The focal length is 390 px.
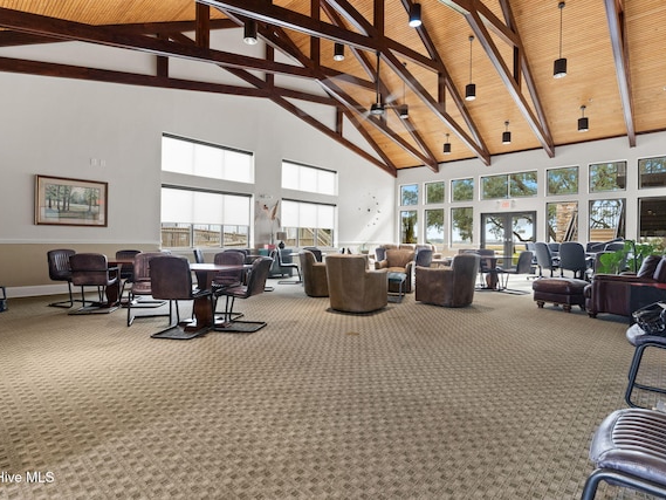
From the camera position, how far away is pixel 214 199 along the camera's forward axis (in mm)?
10009

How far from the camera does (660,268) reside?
4.65m

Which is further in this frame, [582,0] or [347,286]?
[582,0]

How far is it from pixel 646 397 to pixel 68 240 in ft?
28.2

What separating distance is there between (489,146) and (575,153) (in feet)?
7.86

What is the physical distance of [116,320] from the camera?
5.15 m

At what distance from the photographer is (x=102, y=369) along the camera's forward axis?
10.4 ft

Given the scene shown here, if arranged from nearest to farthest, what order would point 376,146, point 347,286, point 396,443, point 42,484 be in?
point 42,484 → point 396,443 → point 347,286 → point 376,146

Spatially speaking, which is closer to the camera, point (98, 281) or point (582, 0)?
point (98, 281)

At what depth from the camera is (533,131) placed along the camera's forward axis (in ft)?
37.9

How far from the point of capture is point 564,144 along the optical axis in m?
11.9

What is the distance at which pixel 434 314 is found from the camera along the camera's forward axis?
19.2 ft

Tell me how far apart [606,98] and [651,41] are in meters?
1.93

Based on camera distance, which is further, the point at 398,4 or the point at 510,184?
the point at 510,184

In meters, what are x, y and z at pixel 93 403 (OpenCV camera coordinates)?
(-1.57, 1.00, 2.52)

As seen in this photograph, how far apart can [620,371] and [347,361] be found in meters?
2.29

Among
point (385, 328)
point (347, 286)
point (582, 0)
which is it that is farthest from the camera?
point (582, 0)

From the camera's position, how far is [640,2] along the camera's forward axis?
23.2 feet

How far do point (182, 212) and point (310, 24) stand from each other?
5.22 meters

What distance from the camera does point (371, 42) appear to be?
23.9 feet

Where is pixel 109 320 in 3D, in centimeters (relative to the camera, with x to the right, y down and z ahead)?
(-297, 93, 514)

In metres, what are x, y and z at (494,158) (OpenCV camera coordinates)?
(5.41, -3.07, 13.35)

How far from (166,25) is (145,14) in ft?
1.98
